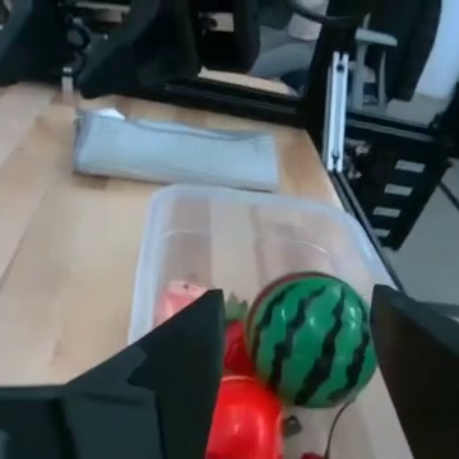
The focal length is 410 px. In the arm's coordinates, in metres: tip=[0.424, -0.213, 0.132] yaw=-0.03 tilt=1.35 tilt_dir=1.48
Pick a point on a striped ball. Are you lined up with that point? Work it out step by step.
Striped ball: pixel (311, 338)
Going straight down, the gripper lands: below the image
Error right in the image ≈ 0.027 m
Error up in the image ≈ 0.041 m
Image right, in the arm's axes = (cos(yaw), sin(yaw)) = (cos(-0.03), sin(-0.03)) = (1.000, -0.030)
Image up, in the arm's axes = (-sin(yaw), cos(yaw)) = (0.030, 1.000)
Move = error right · image right + error up · image up = 0.027 · (1.000, -0.030) + 0.041 · (0.030, 1.000) = (0.028, 0.040) m
New position = tip + move = (0.424, -0.213) + (0.028, 0.040) = (0.452, -0.173) m
Length of the move = √(0.028² + 0.040²) = 0.049 m
Lined up (within 0.02 m)? 0.049 ≥ 0.02, so no
